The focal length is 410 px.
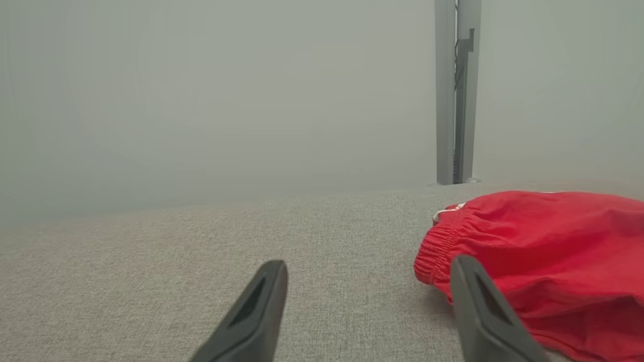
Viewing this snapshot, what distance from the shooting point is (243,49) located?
70.8 centimetres

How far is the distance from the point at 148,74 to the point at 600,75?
765mm

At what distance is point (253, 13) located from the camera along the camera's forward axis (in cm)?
68.7

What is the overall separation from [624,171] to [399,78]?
0.474 meters

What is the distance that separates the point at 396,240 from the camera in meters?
0.352

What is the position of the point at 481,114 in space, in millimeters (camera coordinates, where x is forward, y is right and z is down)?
(719, 284, -119)

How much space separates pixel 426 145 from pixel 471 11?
226mm

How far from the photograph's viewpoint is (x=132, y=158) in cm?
79.8

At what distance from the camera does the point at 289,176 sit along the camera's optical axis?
2.587 feet

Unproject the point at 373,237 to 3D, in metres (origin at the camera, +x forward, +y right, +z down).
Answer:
(0.363, 0.047, 0.051)

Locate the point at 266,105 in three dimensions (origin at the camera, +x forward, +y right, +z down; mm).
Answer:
(741, -94, -127)

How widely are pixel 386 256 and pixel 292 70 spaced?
1.528 ft

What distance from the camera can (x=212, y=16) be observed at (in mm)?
692

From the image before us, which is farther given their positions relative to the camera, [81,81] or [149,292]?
[81,81]

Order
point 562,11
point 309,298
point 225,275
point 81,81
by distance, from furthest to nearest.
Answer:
point 81,81
point 562,11
point 225,275
point 309,298

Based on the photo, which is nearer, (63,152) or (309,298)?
(309,298)

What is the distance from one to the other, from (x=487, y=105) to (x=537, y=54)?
4.38 inches

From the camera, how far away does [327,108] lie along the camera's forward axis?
73.3 centimetres

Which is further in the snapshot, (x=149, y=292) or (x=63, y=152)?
(x=63, y=152)

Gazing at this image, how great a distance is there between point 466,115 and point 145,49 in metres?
0.548

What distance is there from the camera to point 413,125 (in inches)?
28.86

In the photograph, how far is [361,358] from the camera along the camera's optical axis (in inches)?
9.18

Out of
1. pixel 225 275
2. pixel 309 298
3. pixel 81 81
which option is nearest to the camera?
pixel 309 298
